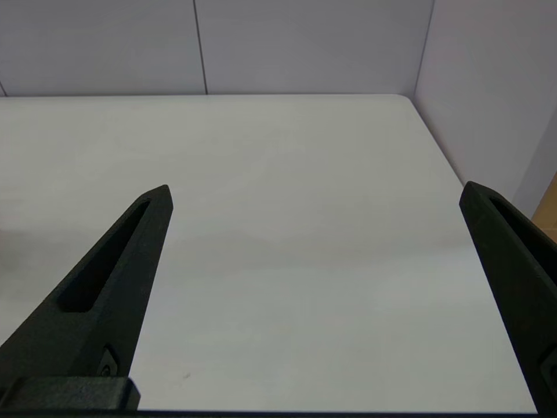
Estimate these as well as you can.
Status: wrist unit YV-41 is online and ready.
**Question:** Need to know if the surface at (496, 159) is further from the camera than the surface at (301, 350). Reply YES or NO.
**Answer:** YES

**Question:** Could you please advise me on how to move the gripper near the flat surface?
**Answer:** Please lower it slowly and stop before the finger tips press into or scrape the surface.

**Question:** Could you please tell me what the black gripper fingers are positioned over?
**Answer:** A white tabletop

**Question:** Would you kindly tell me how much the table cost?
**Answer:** I'm sorry, but the table's price can't be determined from this photo.

**Question:** The surface at (405, 58) is further than the table located at (285, 175) by how much, in cm? Answer in a sentence.
**Answer:** The depth gap between the table located at (285, 175) and the farther surface at (405, 58) is 15.2 centimetres.

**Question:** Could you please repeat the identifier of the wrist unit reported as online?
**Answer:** The wrist unit's identifier is YV-41.

